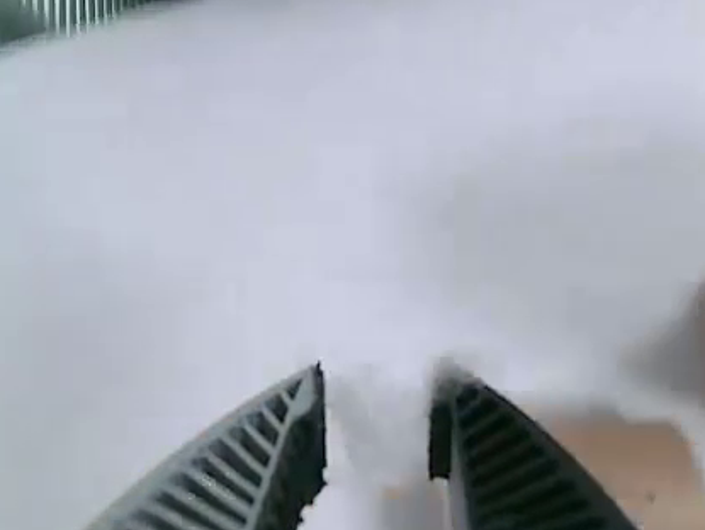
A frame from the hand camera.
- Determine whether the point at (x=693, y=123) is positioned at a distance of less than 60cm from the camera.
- yes
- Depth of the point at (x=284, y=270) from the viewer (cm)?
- I'd estimate 36.8cm.
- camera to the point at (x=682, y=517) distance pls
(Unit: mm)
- That's 240mm.
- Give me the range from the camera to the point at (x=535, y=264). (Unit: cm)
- Close to 33.7cm.
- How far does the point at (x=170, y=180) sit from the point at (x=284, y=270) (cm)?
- 8.5cm or so.
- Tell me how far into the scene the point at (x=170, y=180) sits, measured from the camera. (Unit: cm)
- Estimated at 40.2cm.
